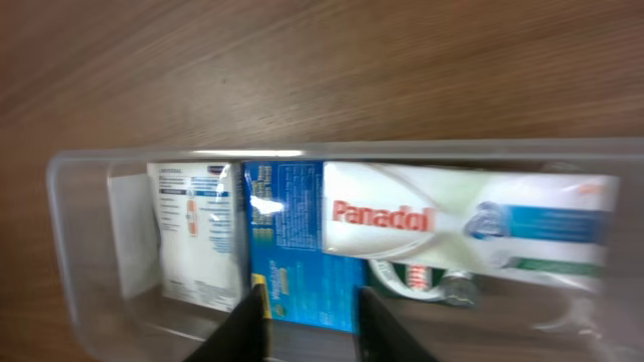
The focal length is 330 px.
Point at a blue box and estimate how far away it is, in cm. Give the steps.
Location: (312, 280)
Edges: (299, 161), (312, 325)
Apparent size = √((312 - 299)² + (325 - 161)²) = 165 px
Real size ≈ 10.8 cm
Depth = focal length × real size / apparent size = 330 × 10.8 / 165 = 21.6 cm
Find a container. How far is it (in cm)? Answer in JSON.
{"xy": [135, 326], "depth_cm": 33.5}
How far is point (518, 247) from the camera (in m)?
0.148
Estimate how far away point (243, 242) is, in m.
0.219
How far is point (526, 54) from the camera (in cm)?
17.8
